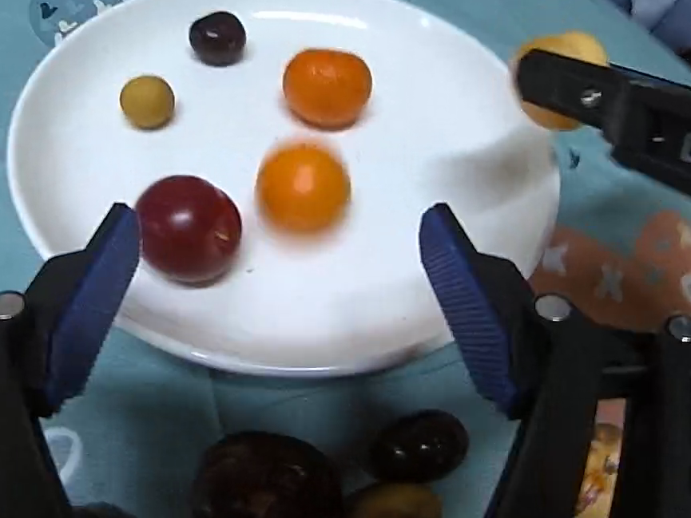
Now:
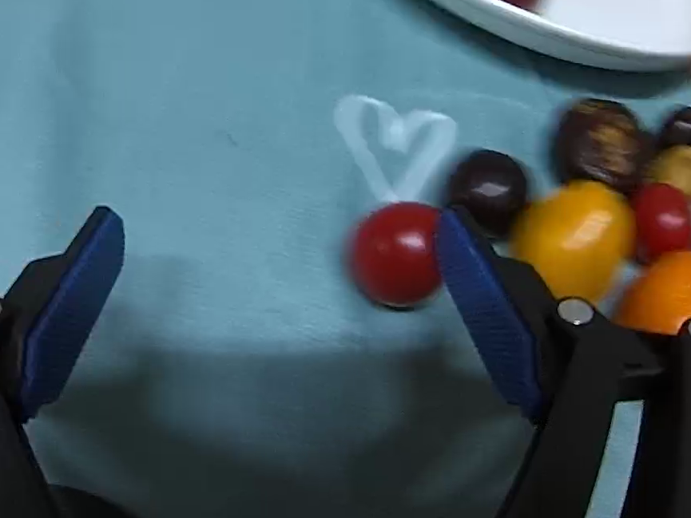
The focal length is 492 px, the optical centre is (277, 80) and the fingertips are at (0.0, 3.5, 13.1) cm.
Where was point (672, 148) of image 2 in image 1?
[375, 492]
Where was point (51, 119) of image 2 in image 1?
out of view
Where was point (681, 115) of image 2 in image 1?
[403, 430]
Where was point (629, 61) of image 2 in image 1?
[332, 366]
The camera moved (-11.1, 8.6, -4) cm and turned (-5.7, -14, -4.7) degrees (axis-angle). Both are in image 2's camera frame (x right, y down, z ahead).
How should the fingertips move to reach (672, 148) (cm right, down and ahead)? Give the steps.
In image 1: (375, 492)
Lens distortion: too large to triangulate
Depth by eye: about 14.6 cm
Right of the camera: about 15.6 cm
Down from the camera: about 2.7 cm
From the fingertips = (right, down, depth) - fingertips = (15.6, 2.7, 14.6) - (0.0, 3.5, 13.1) = (15.6, -0.8, 1.5) cm
Between the fingers? no
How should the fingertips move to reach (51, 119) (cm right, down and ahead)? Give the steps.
In image 1: out of view, so can't triangulate
Depth by eye: about 18.2 cm
Right of the camera: about -9.1 cm
Down from the camera: about 1.5 cm
From the fingertips = (right, down, depth) - fingertips = (-9.1, 1.5, 18.2) - (0.0, 3.5, 13.1) = (-9.1, -2.0, 5.1) cm
Between the fingers? no
